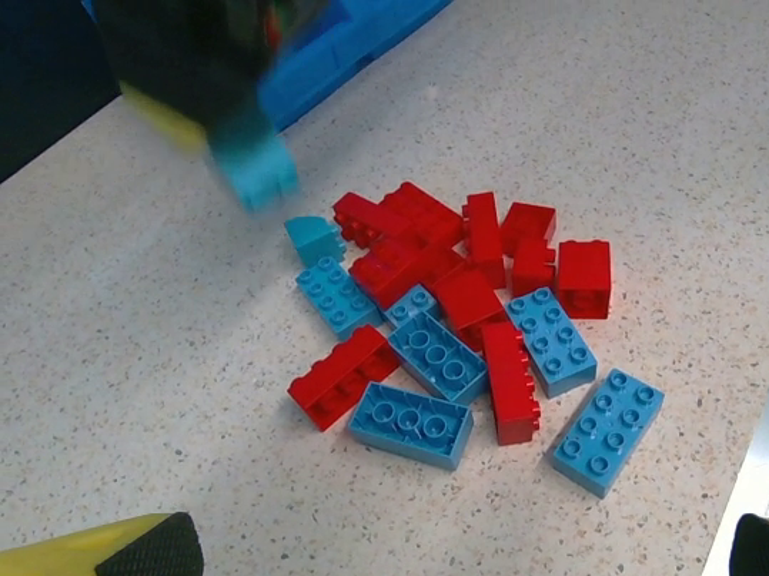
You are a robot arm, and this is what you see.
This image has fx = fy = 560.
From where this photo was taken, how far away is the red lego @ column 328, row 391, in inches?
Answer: 12.8 in from the camera.
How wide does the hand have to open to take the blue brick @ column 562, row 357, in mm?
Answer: About 31 mm, judging by the image.
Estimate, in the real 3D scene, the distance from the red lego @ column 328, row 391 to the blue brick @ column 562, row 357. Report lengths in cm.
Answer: They're about 13.7 cm apart.
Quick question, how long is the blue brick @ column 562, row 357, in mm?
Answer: Somewhere around 64 mm.
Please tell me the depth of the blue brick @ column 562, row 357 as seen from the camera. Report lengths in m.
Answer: 0.322 m or so.
